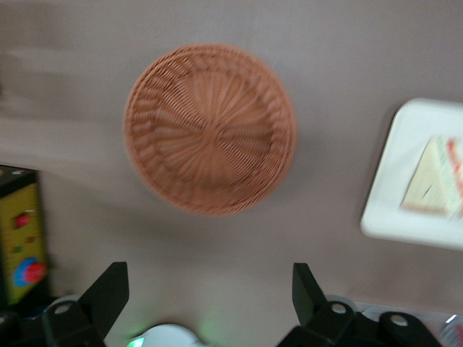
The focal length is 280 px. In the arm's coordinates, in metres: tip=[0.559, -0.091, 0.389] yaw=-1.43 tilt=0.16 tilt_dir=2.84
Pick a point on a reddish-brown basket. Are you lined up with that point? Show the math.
Reddish-brown basket: at (210, 123)
Going straight down, the gripper lands at: (239, 143)
Gap right in the picture ≈ -0.053 m
Gap up in the picture ≈ 0.037 m
Picture right, in the arm's axes = (cos(yaw), sin(yaw)) = (cos(-1.43), sin(-1.43)) = (0.140, -0.990)
Picture up, in the arm's axes = (-sin(yaw), cos(yaw)) = (0.990, 0.140)
Move = gap right × picture right + gap up × picture up = -0.053 × (0.140, -0.990) + 0.037 × (0.990, 0.140) = (0.029, 0.058) m
New position = tip + move = (0.559, -0.091) + (0.029, 0.058) = (0.588, -0.033) m
Length of the move = √(0.029² + 0.058²) = 0.065 m
Lined up (within 0.02 m)? 0.065 ≥ 0.02, so no
